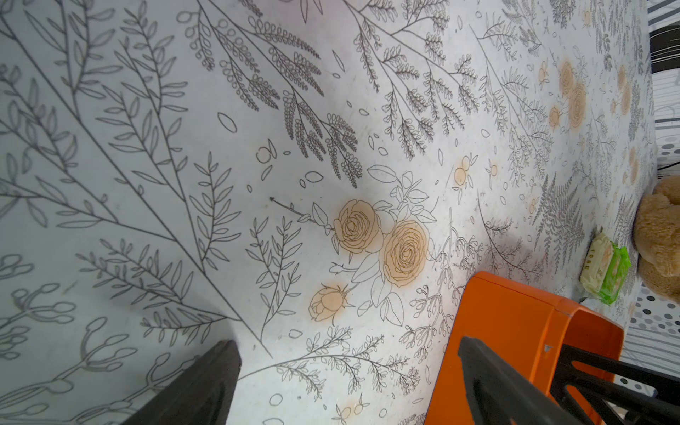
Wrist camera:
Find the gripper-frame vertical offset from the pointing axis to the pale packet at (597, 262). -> Down 4 inches.
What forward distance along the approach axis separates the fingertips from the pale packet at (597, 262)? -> 8 inches.
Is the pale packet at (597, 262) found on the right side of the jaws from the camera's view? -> Yes.
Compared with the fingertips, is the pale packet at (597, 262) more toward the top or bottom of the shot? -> Top.
